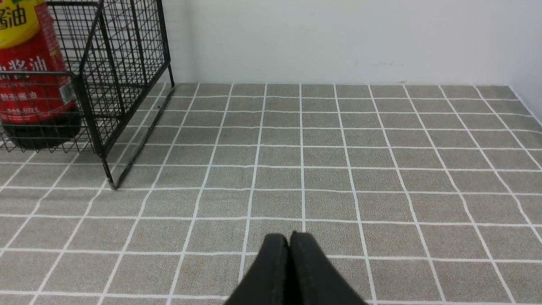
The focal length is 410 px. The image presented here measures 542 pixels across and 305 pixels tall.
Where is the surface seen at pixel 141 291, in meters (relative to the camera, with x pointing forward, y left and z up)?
(0.289, 0.092, -0.099)

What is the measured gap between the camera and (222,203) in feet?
1.201

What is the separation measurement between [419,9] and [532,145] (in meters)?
0.209

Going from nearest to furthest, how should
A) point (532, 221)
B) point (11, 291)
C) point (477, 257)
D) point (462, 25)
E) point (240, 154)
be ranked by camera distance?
point (11, 291) → point (477, 257) → point (532, 221) → point (240, 154) → point (462, 25)

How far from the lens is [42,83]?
0.317 meters

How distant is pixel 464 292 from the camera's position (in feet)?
0.286

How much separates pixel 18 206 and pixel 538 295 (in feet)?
1.389

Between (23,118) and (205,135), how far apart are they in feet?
0.597

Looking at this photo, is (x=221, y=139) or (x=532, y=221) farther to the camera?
(x=221, y=139)

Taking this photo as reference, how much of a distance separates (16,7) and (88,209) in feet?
0.552

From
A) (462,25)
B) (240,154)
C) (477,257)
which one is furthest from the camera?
(462,25)

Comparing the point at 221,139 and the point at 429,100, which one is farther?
the point at 429,100

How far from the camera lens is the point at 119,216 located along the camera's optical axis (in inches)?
13.79

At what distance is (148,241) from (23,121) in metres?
0.140

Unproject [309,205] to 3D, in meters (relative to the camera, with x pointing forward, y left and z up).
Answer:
(0.367, -0.034, -0.048)

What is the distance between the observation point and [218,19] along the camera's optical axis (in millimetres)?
531

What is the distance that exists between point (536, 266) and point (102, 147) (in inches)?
14.44

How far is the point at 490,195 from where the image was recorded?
38.4cm

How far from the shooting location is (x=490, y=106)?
0.521m

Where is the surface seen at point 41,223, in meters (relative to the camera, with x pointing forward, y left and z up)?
(0.342, 0.193, -0.059)

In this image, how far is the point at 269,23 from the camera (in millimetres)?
533

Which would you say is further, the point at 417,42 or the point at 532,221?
the point at 417,42

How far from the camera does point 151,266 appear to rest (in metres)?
0.307
